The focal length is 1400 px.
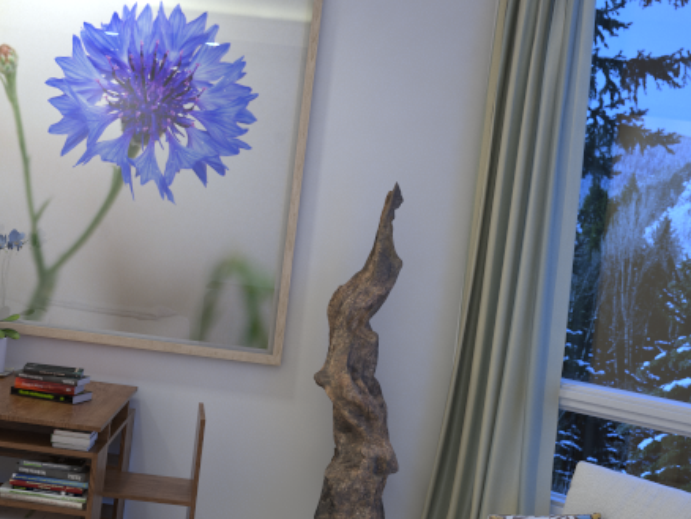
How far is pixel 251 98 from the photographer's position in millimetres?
4731

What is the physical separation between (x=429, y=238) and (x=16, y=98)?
149cm

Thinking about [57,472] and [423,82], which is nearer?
[57,472]

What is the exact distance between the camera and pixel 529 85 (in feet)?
14.9

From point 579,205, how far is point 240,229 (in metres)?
1.11

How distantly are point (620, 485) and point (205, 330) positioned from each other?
1.69m

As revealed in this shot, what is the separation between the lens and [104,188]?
4.73 m

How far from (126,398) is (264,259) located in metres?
0.69

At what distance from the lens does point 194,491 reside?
4.17 meters

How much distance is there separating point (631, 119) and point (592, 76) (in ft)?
0.68

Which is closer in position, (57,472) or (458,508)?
(57,472)

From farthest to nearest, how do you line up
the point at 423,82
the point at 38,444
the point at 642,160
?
1. the point at 423,82
2. the point at 642,160
3. the point at 38,444

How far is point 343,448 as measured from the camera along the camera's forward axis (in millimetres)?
4584

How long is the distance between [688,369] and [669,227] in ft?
1.41

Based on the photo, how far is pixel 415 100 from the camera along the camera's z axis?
187 inches

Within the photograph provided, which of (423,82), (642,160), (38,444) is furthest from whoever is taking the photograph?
(423,82)

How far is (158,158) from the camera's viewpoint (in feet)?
15.5

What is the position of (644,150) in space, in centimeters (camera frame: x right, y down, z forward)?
(91, -34, 446)

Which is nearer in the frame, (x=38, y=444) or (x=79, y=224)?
(x=38, y=444)

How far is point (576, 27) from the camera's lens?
14.7ft

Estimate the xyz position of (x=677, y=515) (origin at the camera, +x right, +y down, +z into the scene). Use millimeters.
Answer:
(764, 593, 3382)

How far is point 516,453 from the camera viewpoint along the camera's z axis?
456 centimetres

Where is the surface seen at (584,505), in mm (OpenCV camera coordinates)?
(587, 611, 3587)
